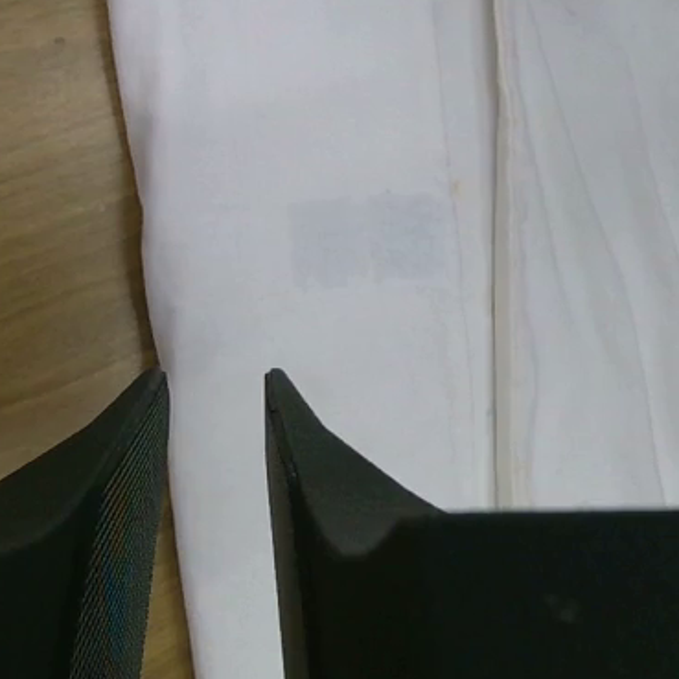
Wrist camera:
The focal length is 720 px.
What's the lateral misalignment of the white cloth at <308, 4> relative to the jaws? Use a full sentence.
I need to move sideways to line up with the white cloth at <308, 4>, and the move is 1.1 inches to the right.

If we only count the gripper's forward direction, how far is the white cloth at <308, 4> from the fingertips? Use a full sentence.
The white cloth at <308, 4> lies ahead of the gripper tips, along the gripper axis, by 5.2 inches.

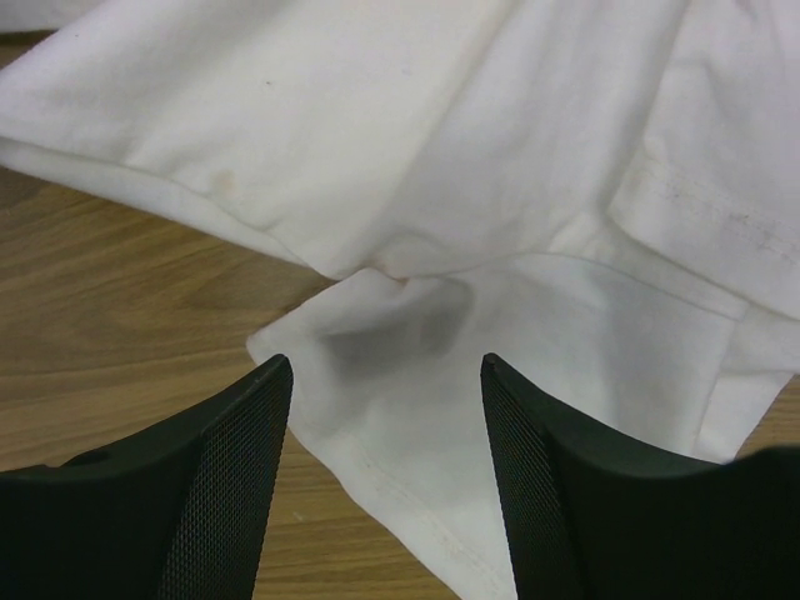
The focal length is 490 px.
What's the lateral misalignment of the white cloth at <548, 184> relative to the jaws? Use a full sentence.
I need to move sideways to line up with the white cloth at <548, 184>, and the move is 2.2 inches to the right.

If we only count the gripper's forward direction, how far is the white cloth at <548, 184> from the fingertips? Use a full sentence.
The white cloth at <548, 184> lies ahead of the gripper tips, along the gripper axis, by 2.2 inches.

